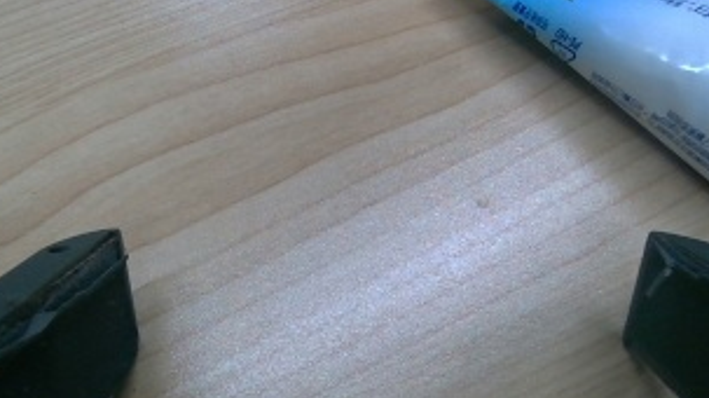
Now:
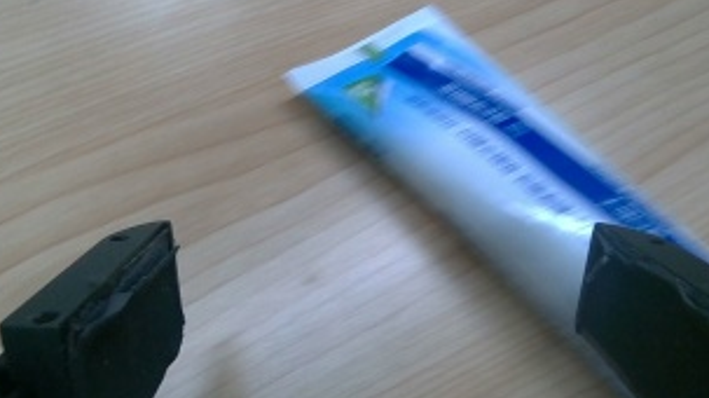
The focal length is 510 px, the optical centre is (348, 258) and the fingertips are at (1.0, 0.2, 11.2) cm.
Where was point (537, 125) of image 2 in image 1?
out of view
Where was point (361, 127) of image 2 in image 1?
[547, 13]
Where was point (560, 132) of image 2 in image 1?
out of view
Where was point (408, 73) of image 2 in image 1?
out of view
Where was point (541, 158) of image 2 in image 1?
out of view
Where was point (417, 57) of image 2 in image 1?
out of view
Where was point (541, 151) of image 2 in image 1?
out of view
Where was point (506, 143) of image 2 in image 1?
out of view
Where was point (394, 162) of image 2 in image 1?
[591, 55]
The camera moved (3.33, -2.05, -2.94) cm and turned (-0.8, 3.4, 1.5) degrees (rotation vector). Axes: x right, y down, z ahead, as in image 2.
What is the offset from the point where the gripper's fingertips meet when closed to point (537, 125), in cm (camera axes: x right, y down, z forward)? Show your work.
Same point in image 1: out of view, so can't triangulate
Estimated depth ≈ 13.5 cm
Right of the camera = (x − centre x) × depth / focal length = (537 − 348) × 13.5 / 510 = 5.0 cm
Down from the camera = (y − centre y) × depth / focal length = (125 − 258) × 13.5 / 510 = -3.5 cm
From the fingertips = (right, down, depth) − fingertips = (5.0, -3.5, 13.5) − (1.0, 0.2, 11.2) = (4.0, -3.7, 2.3) cm
Would closing now pinch that exact spot? no
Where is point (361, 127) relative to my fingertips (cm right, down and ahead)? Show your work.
Same point in image 1: (547, 13)
Lens distortion: small
With the camera's turn undone = (547, 13) rotated by (0.8, -3.4, -1.5) degrees = (508, 5)
Disparity in x = 508 − 361 = 147 px
Pixels from centre = 508 − 348 = 160 px
Depth = (focal length × move right − pixels from centre × move ahead) / disparity = (510 × 3.33 − 160 × (-2.94)) / 147 = (1698.3 − (-470.4)) / 147 = 2168.7 / 147 = 14.8 cm
Right of the camera = (x − centre x) × depth / focal length = (361 − 348) × 14.8 / 510 = 0.4 cm
Down from the camera = (y − centre y) × depth / focal length = (127 − 258) × 14.8 / 510 = -3.8 cm
From the fingertips = (right, down, depth) − fingertips = (0.4, -3.8, 14.8) − (1.0, 0.2, 11.2) = (-0.6, -4.0, 3.6) cm
Would closing now pinch that exact spot? no
